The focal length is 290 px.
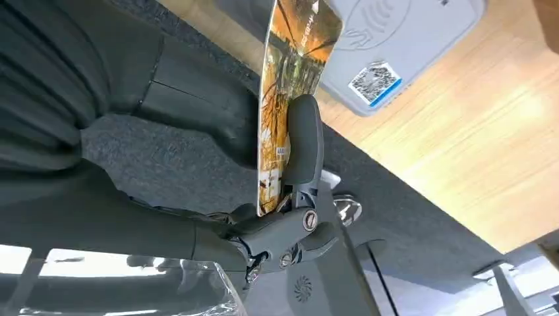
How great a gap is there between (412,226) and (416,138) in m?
2.108

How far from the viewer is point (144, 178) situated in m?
1.268

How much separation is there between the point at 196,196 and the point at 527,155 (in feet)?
4.326

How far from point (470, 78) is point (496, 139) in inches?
3.54

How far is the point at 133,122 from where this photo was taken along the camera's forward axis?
1056 mm

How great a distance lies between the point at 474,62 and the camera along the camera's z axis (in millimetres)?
195

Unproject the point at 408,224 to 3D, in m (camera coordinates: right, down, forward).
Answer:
(0.931, 0.466, 2.061)

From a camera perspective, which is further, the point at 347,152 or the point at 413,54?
the point at 347,152

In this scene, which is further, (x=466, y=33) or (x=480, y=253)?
(x=480, y=253)

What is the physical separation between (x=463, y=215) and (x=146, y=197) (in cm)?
133.5

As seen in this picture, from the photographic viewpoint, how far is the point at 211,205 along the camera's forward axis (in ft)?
4.828

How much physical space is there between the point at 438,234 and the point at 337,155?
1482mm

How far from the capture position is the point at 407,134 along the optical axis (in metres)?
0.235

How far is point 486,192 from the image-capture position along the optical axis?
0.321 metres

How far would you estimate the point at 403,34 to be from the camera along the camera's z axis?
14.5 centimetres

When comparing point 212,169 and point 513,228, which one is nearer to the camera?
point 513,228

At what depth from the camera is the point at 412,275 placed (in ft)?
9.427

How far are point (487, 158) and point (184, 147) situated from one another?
3.557 ft

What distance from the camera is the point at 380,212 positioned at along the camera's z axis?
1863 mm

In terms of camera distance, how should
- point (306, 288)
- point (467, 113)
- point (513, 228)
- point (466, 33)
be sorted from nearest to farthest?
1. point (466, 33)
2. point (467, 113)
3. point (513, 228)
4. point (306, 288)

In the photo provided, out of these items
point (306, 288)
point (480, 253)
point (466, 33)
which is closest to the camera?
point (466, 33)

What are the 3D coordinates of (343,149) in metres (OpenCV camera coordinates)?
(0.305, -0.052, 1.367)

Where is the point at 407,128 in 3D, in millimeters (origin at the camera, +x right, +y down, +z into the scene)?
(103, -25, 230)
